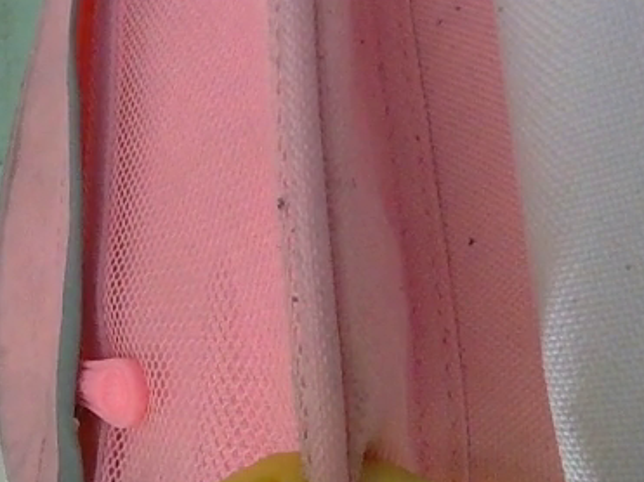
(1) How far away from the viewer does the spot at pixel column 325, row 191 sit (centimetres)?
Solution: 8.1 centimetres.
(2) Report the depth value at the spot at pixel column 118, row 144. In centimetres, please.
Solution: I'd estimate 13.5 centimetres.
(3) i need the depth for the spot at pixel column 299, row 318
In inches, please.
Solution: About 3.0 inches from the camera.
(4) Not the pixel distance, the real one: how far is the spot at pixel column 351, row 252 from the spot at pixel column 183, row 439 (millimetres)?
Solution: Close to 54 millimetres.
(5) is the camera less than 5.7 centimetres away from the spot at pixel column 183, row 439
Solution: No
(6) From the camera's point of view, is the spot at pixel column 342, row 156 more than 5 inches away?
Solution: No
